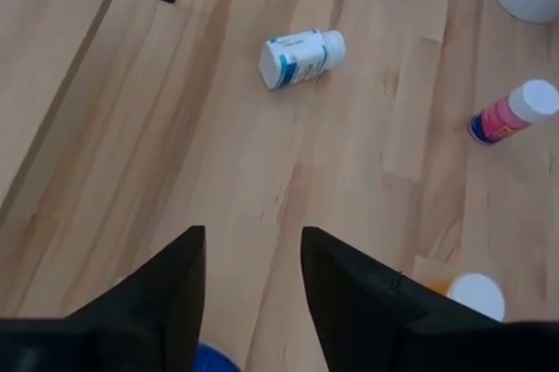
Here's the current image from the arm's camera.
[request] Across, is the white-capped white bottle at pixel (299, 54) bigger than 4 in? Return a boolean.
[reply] False
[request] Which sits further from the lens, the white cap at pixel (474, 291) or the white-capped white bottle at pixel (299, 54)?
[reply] The white-capped white bottle
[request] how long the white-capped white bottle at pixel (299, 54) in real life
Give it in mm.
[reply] 89 mm
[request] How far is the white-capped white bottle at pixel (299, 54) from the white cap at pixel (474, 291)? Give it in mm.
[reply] 262 mm
